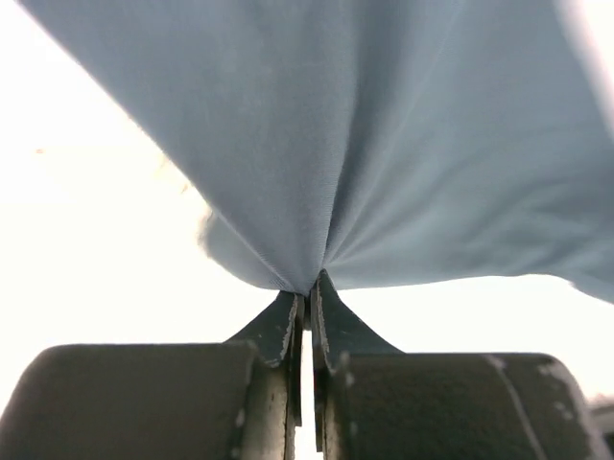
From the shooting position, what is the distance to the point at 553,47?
24.4 cm

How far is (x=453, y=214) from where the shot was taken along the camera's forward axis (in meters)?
0.280

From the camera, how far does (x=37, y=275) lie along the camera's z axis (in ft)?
0.786

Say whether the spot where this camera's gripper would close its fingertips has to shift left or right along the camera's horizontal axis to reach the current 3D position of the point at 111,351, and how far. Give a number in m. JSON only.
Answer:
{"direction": "left", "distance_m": 0.017}

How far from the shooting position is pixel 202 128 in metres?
0.219

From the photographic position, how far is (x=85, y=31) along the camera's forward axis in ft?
0.669

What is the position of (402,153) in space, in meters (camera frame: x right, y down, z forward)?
(0.059, -0.051, 0.245)

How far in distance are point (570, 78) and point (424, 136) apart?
0.111m

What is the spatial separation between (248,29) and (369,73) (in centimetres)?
7.0

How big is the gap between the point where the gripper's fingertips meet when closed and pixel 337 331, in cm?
6.4

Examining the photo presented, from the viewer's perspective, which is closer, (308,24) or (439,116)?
(308,24)

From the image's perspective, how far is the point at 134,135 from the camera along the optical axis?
0.760 feet

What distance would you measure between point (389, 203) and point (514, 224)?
118 mm

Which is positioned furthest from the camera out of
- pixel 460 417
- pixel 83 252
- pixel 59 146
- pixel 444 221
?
pixel 444 221

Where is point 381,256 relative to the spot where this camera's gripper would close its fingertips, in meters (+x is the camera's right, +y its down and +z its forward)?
(0.053, 0.000, 0.132)

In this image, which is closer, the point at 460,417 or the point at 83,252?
the point at 460,417

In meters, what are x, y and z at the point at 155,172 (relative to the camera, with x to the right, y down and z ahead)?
(-0.100, -0.038, 0.241)

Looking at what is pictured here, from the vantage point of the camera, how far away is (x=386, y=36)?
20.6cm

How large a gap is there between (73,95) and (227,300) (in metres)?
0.164

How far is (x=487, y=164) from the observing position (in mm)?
273

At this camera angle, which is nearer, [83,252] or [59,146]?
[59,146]

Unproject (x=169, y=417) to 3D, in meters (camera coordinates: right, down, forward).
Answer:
(-0.012, 0.015, 0.030)

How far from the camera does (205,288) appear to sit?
10.74 inches

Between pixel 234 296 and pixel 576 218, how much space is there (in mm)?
277

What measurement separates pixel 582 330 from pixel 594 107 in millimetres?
254

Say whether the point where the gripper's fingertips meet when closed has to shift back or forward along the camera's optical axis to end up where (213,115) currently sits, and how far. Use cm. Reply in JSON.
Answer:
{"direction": "forward", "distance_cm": 6.8}

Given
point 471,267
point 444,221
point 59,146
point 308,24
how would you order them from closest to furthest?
1. point 308,24
2. point 59,146
3. point 444,221
4. point 471,267
